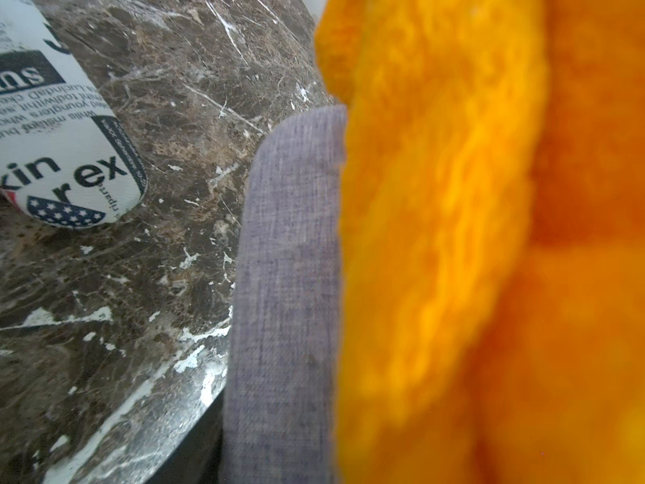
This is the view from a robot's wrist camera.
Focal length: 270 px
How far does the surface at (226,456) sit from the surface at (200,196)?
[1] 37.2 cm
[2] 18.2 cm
[2]
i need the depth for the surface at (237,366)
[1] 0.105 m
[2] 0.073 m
[2]
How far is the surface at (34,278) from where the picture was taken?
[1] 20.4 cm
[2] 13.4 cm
[2]
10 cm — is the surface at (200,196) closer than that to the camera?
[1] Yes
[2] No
[2]
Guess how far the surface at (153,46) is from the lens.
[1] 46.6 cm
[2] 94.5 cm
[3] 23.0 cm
[3]
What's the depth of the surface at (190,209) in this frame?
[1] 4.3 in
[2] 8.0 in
[2]
